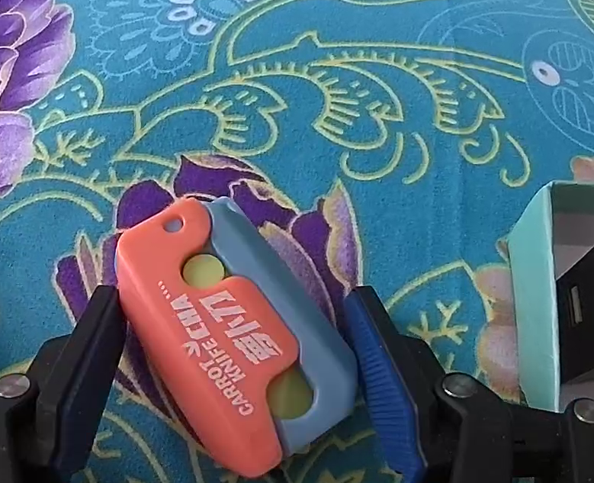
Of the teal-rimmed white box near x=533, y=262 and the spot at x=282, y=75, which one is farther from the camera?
the spot at x=282, y=75

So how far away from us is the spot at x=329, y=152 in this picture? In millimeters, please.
158 mm

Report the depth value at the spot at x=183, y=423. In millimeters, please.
116 mm

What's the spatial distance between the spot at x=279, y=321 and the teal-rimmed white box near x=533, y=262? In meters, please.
0.073 m

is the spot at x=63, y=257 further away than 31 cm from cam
no

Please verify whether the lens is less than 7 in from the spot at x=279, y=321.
yes

